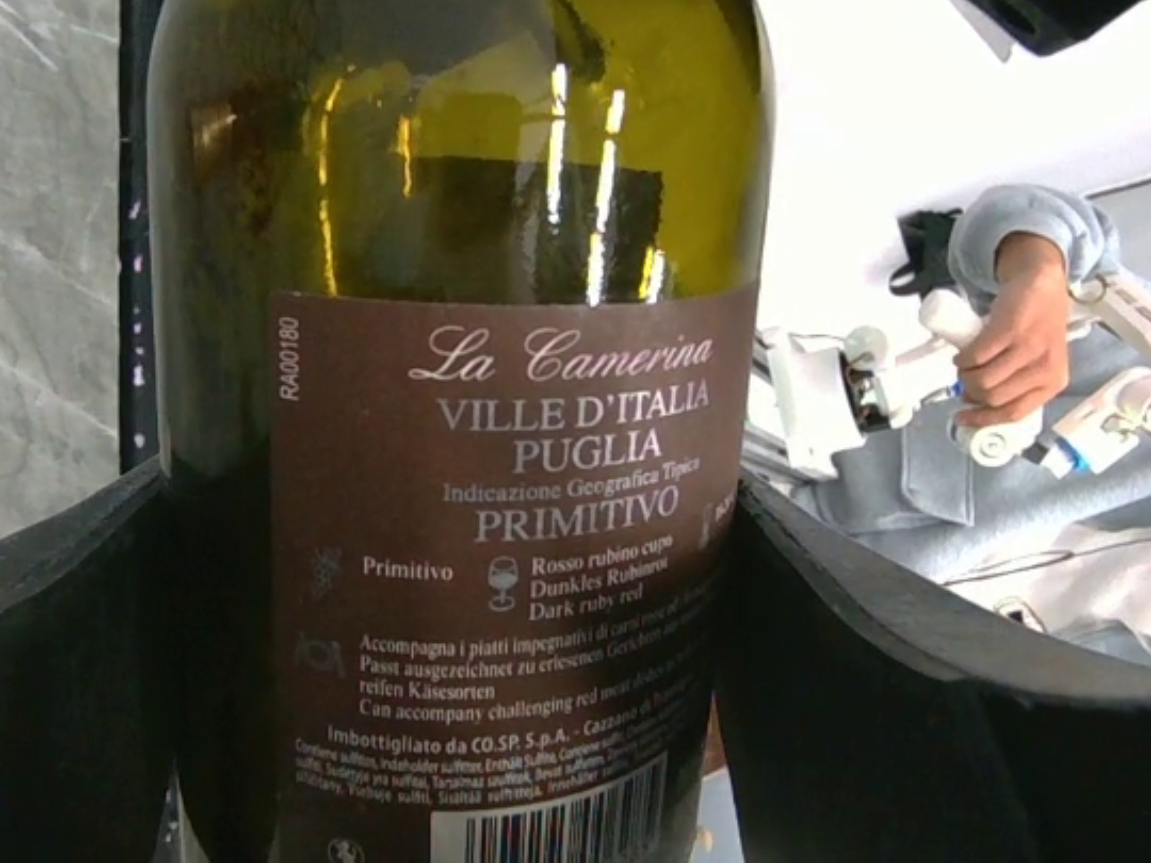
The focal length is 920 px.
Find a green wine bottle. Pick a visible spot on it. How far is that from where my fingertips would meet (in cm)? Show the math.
Where the fingertips would meet: pixel (463, 465), depth ≈ 14.9 cm
Green wine bottle: pixel (461, 105), depth ≈ 8.0 cm
Ahead = object depth − fingertip depth = 8.0 − 14.9 = -6.9 cm
Right of the fingertips ≈ 0.3 cm
Down from the fingertips ≈ -3.9 cm
Total distance = √(ahead² + right² + down²) = √((-6.9)² + 0.3² + (-3.9)²) = 7.9 cm
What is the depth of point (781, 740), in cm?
10.0
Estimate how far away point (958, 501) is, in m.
0.93
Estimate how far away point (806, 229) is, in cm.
201.7
